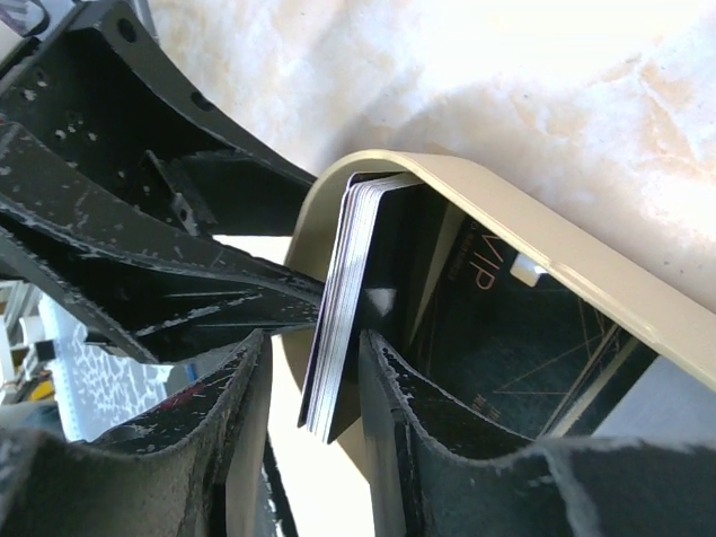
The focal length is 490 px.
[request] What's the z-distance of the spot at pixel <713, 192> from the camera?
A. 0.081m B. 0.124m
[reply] B
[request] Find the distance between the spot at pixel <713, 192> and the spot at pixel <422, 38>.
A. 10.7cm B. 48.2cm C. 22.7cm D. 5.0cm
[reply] A
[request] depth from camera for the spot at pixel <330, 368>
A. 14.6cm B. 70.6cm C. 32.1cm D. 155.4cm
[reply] A
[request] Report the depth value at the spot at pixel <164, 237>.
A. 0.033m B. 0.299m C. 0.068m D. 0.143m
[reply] D
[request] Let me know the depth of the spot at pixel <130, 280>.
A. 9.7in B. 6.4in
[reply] B
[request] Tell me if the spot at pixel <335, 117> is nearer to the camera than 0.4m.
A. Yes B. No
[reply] A
